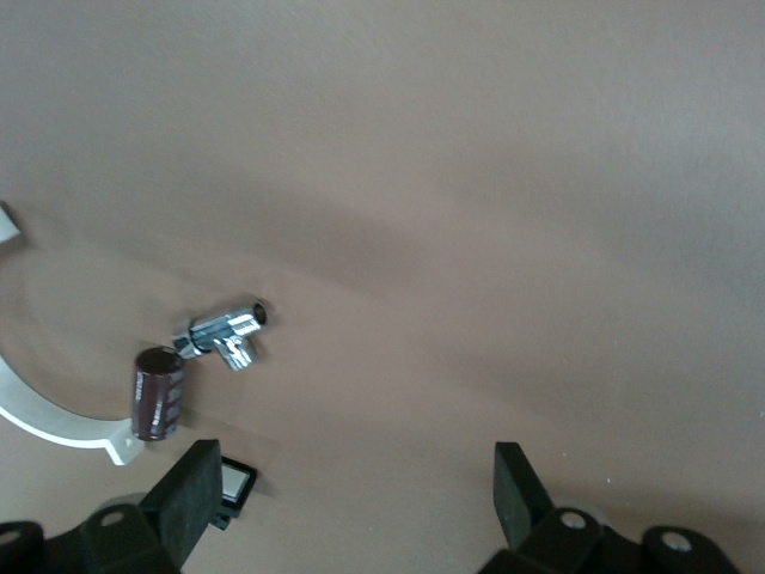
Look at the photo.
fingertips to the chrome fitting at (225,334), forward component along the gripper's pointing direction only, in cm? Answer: 11.9cm
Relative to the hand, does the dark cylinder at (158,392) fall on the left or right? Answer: Left
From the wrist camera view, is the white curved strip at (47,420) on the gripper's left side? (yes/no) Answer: Yes
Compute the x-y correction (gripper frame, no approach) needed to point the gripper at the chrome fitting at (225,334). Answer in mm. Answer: 88mm to the left, then 26mm up
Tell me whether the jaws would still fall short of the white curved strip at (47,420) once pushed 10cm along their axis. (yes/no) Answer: Yes
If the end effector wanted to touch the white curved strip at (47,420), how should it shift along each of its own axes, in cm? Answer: 24.6cm to the left, then 5.0cm down, then 17.8cm forward
